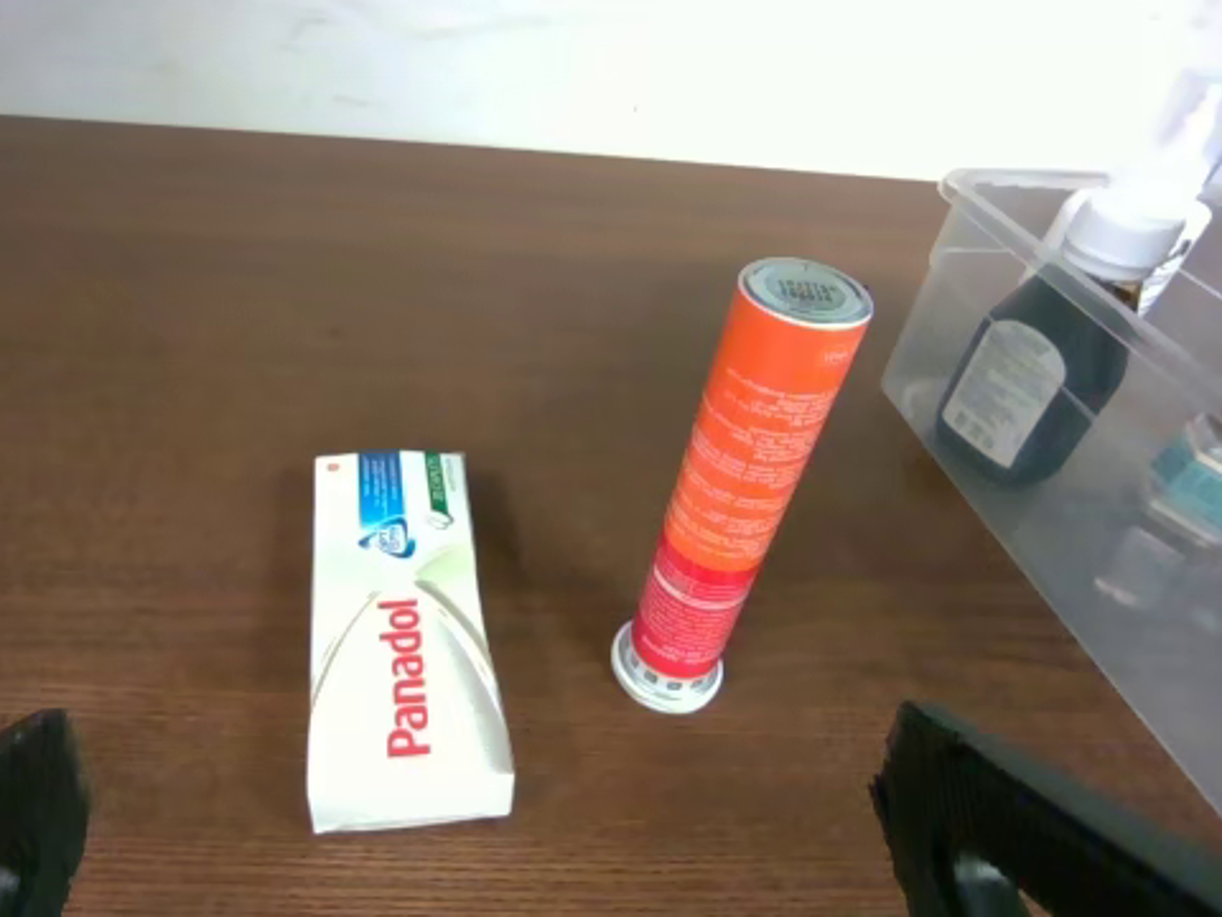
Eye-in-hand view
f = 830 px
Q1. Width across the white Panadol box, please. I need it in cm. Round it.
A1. 5

